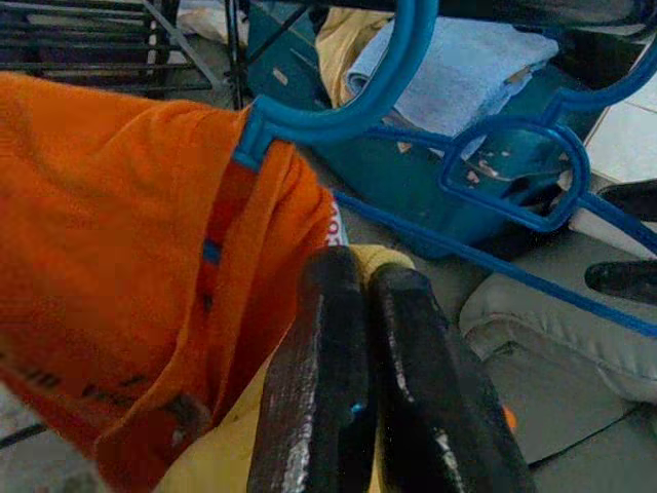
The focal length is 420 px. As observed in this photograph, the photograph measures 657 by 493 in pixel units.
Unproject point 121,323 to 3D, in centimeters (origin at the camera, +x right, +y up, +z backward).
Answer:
(-8.5, -3.1, -16.7)

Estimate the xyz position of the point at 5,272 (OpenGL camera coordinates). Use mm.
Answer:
(-124, -10, -157)

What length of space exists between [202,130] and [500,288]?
0.48m

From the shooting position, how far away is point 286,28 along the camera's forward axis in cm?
66.2

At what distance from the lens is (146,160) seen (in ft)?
0.42

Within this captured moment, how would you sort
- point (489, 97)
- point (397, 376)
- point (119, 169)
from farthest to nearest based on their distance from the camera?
point (489, 97), point (119, 169), point (397, 376)

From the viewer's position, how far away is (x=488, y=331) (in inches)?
20.93

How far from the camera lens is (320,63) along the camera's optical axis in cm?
58.2

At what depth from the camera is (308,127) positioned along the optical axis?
110 millimetres

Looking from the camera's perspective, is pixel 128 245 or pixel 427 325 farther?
pixel 128 245

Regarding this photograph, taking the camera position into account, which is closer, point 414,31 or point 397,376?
point 397,376

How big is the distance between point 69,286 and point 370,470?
147 mm

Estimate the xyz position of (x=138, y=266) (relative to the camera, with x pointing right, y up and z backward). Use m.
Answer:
(-0.072, -0.007, -0.152)

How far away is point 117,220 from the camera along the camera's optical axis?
143 millimetres

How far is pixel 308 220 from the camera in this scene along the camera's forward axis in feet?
0.43

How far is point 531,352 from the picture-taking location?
510mm

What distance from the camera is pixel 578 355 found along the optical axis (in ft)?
1.53

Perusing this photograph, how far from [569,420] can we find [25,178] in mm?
610

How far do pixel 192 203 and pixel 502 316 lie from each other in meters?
0.46

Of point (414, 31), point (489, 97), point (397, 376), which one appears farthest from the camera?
point (489, 97)

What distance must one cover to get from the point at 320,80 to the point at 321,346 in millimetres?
653

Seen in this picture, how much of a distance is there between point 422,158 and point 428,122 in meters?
0.07

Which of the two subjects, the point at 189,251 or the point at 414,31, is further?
the point at 189,251
